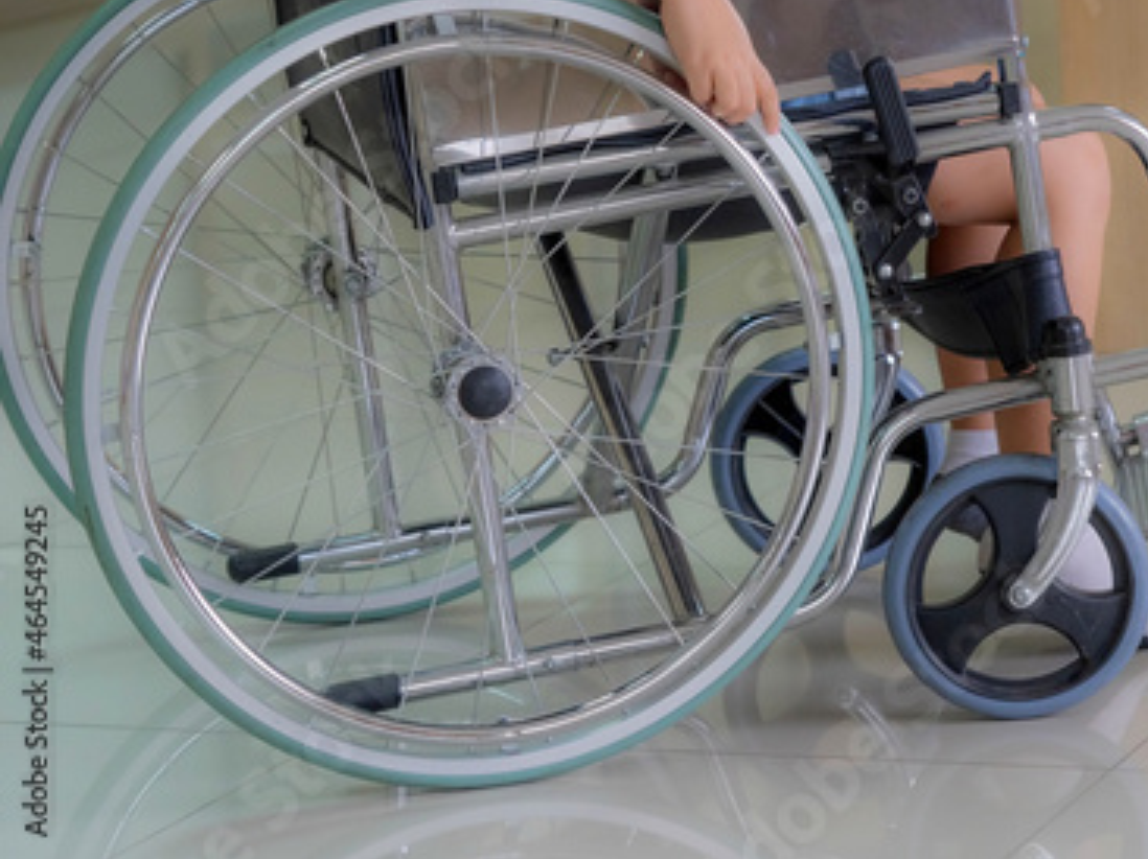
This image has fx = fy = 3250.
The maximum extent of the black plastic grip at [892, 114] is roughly 8 centimeters.
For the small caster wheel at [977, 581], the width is 19 centimeters.
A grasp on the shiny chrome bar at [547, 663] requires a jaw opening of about 2 centimeters.
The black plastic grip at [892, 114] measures 2 centimeters across.
